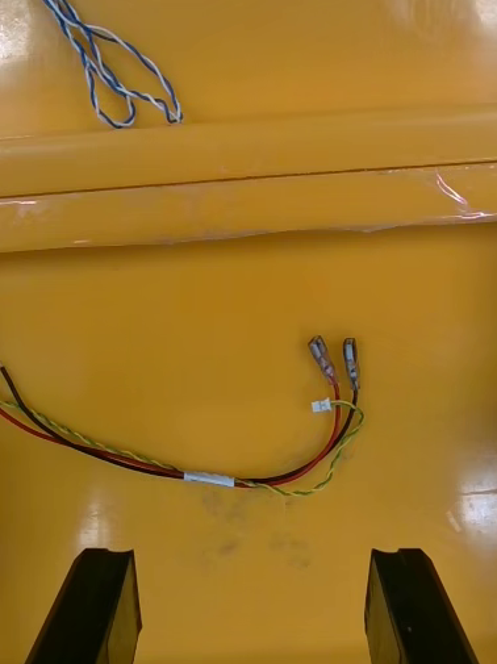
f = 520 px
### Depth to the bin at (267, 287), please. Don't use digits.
eight inches

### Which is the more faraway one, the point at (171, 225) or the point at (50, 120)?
the point at (50, 120)

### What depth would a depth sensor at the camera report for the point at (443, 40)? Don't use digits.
seven inches

